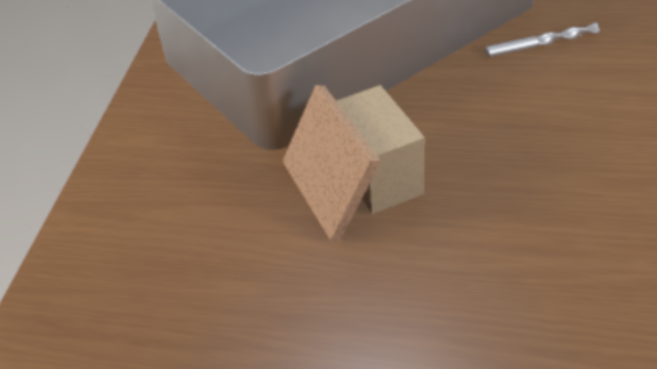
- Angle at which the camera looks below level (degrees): 46
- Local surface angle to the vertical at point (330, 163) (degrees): 29
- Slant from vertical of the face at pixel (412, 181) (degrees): 0
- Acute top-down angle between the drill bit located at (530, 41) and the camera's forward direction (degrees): 81
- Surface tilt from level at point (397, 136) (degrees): 1
